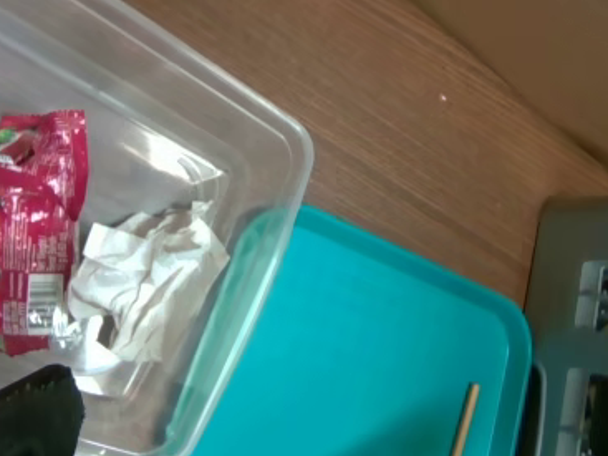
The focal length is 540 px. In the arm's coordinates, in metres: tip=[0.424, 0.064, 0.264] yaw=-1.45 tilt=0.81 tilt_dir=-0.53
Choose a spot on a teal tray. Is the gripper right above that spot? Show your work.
Teal tray: pixel (381, 332)
Where the gripper would land: (100, 319)
Offset right in the image ≈ 0.211 m
Offset up in the image ≈ -0.015 m
Image right, in the arm's axes = (cos(yaw), sin(yaw)) = (cos(-1.45), sin(-1.45)) = (0.121, -0.993)
Image up, in the arm's axes = (-sin(yaw), cos(yaw)) = (0.993, 0.121)
Move = offset right × image right + offset up × image up = 0.211 × (0.121, -0.993) + (-0.015) × (0.993, 0.121) = (0.011, -0.211) m
New position = tip + move = (0.424, 0.064) + (0.011, -0.211) = (0.435, -0.147) m
Length of the move = √(0.011² + (-0.211)²) = 0.211 m
Lined up (within 0.02 m)? 0.211 ≥ 0.02, so no
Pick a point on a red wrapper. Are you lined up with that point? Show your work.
Red wrapper: pixel (14, 257)
Where the gripper would land: (100, 319)
Offset right in the image ≈ -0.045 m
Offset up in the image ≈ 0.034 m
Image right, in the arm's axes = (cos(yaw), sin(yaw)) = (cos(-1.45), sin(-1.45)) = (0.121, -0.993)
Image up, in the arm's axes = (-sin(yaw), cos(yaw)) = (0.993, 0.121)
Move = offset right × image right + offset up × image up = -0.045 × (0.121, -0.993) + 0.034 × (0.993, 0.121) = (0.028, 0.049) m
New position = tip + move = (0.424, 0.064) + (0.028, 0.049) = (0.452, 0.113) m
Length of the move = √(0.028² + 0.049²) = 0.056 m
Lined up (within 0.02 m)? 0.056 ≥ 0.02, so no
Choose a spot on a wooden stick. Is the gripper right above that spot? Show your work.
Wooden stick: pixel (474, 387)
Where the gripper would land: (100, 319)
Offset right in the image ≈ 0.310 m
Offset up in the image ≈ -0.066 m
Image right, in the arm's axes = (cos(yaw), sin(yaw)) = (cos(-1.45), sin(-1.45)) = (0.121, -0.993)
Image up, in the arm's axes = (-sin(yaw), cos(yaw)) = (0.993, 0.121)
Move = offset right × image right + offset up × image up = 0.310 × (0.121, -0.993) + (-0.066) × (0.993, 0.121) = (-0.028, -0.316) m
New position = tip + move = (0.424, 0.064) + (-0.028, -0.316) = (0.396, -0.252) m
Length of the move = √((-0.028)² + (-0.316)²) = 0.317 m
Lined up (within 0.02 m)? 0.317 ≥ 0.02, so no
